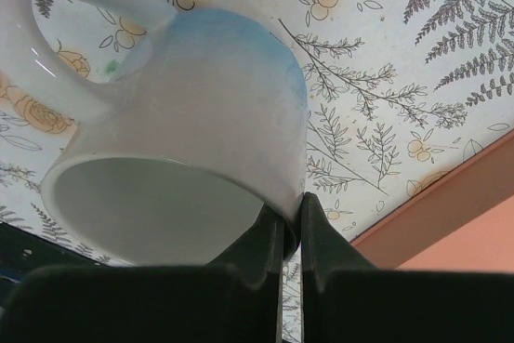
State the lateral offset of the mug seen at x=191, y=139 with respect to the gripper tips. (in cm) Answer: 2.9 centimetres to the left
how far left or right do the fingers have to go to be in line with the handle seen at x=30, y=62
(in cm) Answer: 6.3 centimetres to the left
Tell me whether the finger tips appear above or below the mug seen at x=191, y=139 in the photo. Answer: below
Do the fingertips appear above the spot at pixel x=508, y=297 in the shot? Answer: yes
